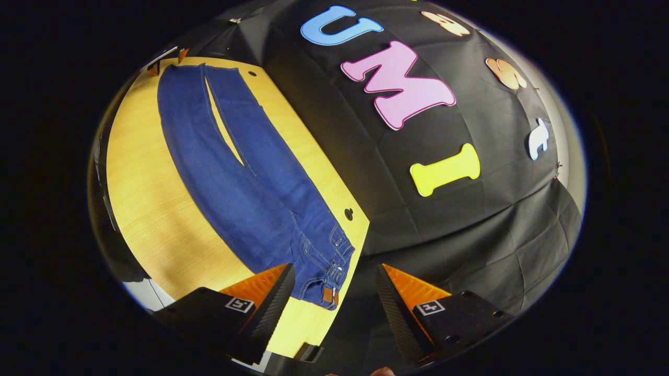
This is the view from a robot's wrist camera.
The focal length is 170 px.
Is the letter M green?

No, the letter M is pink.

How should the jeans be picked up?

Grip them by the waistband.

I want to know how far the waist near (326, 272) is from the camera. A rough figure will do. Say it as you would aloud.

thirty-seven centimetres

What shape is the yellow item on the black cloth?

It is shaped like a capital letter I.

